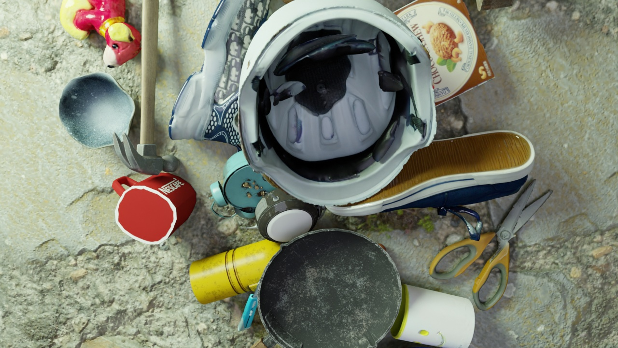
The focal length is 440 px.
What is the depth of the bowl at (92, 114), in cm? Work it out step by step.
Edge pixels: (96, 72), (96, 148)
True span across the view ≈ 11.2 cm
Apparent span = 148 - 72 = 76 px
Depth = focal length × true span / apparent span = 440 × 11.2 / 76 = 64.8 cm
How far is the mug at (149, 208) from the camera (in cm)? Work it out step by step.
Edge pixels: (116, 207), (194, 207)
True span across the view ≈ 11.6 cm
Apparent span = 194 - 116 = 78 px
Depth = focal length × true span / apparent span = 440 × 11.6 / 78 = 65.4 cm
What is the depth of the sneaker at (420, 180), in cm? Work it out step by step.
Edge pixels: (326, 208), (530, 171)
True span across the view ≈ 30.5 cm
Apparent span = √((530 - 326)² + (208 - 171)²) = 207 px
Depth = focal length × true span / apparent span = 440 × 30.5 / 207 = 64.8 cm
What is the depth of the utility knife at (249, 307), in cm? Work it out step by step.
Edge pixels: (256, 283), (243, 330)
True span across the view ≈ 7.5 cm
Apparent span = √((256 - 243)² + (330 - 283)²) = 49 px
Depth = focal length × true span / apparent span = 440 × 7.5 / 49 = 67.3 cm
